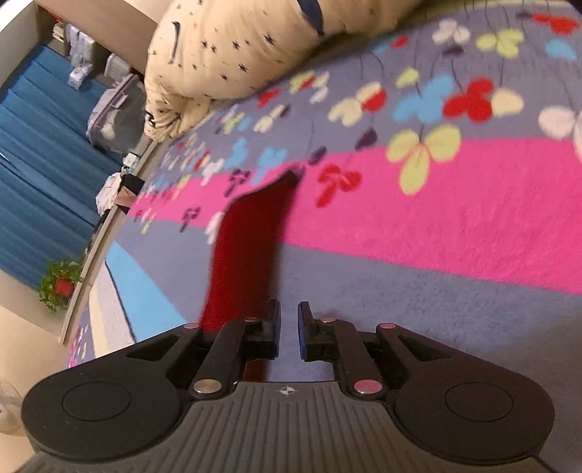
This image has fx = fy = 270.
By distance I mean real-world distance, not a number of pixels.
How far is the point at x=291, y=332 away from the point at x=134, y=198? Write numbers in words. one hundred seventy-four centimetres
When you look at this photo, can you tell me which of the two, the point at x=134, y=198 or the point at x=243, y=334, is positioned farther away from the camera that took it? the point at x=134, y=198
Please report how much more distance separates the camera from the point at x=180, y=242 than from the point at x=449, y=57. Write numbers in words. twenty-four centimetres
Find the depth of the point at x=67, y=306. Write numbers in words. one hundred fifty centimetres
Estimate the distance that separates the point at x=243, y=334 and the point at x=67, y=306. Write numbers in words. two hundred twenty-one centimetres
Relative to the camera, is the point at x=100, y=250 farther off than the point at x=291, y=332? yep
